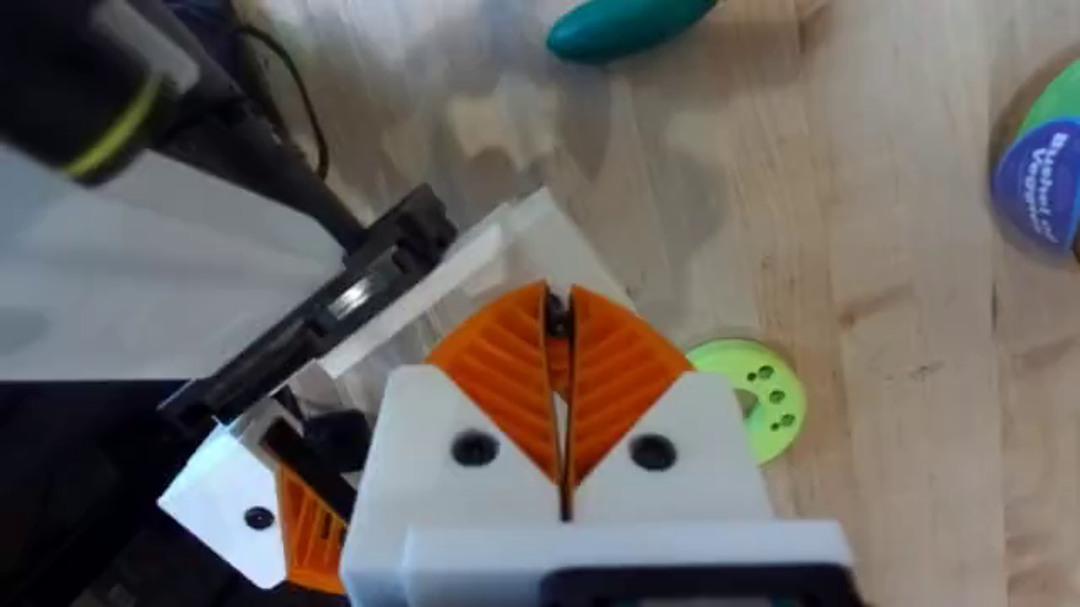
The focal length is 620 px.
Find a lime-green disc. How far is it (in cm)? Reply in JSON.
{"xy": [739, 359], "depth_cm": 39.1}
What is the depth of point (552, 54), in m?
0.350
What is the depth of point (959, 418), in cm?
41.9
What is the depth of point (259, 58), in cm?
36.1
